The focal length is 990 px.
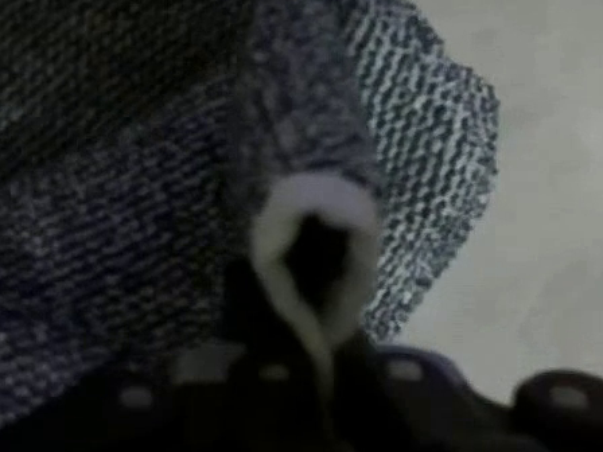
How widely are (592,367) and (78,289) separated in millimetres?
229

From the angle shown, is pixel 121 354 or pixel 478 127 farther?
pixel 478 127

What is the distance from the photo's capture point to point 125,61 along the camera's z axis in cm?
23.5

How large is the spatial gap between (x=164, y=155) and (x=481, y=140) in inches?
2.74

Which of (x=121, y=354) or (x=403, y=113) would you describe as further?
(x=403, y=113)

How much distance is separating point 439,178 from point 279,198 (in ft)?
0.253

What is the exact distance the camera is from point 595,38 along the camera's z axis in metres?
0.333

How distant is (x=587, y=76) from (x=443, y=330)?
9.3 centimetres

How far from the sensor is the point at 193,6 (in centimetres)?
23.9

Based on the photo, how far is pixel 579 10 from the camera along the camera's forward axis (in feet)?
1.072

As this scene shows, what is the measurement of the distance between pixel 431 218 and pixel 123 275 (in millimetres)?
68

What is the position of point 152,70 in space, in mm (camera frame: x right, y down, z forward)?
(-36, -38, 238)

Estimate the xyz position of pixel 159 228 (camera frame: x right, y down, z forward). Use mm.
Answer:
(-29, 0, 204)

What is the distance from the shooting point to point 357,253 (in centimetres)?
15.6

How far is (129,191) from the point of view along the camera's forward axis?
8.17 inches

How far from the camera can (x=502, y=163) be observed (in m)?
0.324

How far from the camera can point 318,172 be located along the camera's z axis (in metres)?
0.151

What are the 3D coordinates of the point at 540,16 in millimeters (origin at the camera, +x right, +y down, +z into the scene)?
(71, -64, 319)

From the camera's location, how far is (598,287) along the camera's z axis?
361 mm
